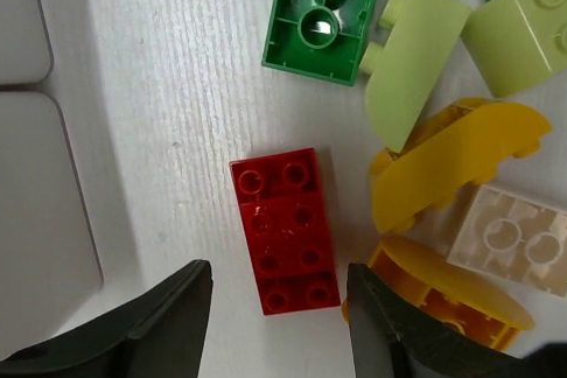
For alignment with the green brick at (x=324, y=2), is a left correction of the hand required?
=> Nope
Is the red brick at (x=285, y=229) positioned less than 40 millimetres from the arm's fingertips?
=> Yep
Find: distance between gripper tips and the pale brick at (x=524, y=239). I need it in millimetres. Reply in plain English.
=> It measures 90 millimetres.
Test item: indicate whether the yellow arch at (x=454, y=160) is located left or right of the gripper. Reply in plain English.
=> Going by the photo, right.
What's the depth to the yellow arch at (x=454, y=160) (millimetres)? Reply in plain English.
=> Its depth is about 148 millimetres.
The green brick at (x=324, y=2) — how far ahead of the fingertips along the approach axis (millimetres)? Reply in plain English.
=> 66 millimetres from the fingertips.
